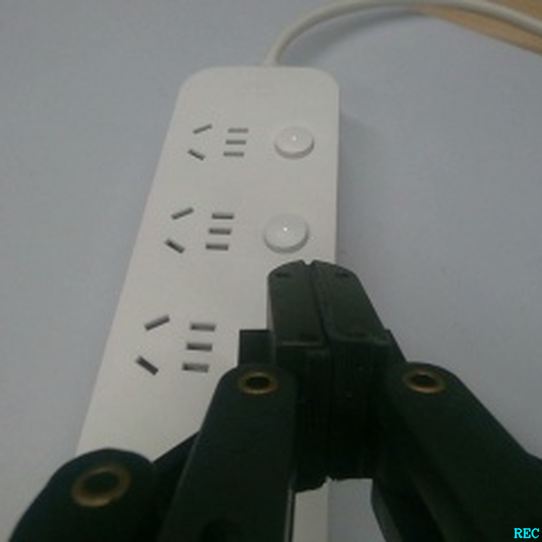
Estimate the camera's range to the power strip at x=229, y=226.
16.8 cm.
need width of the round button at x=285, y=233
1.4 cm.
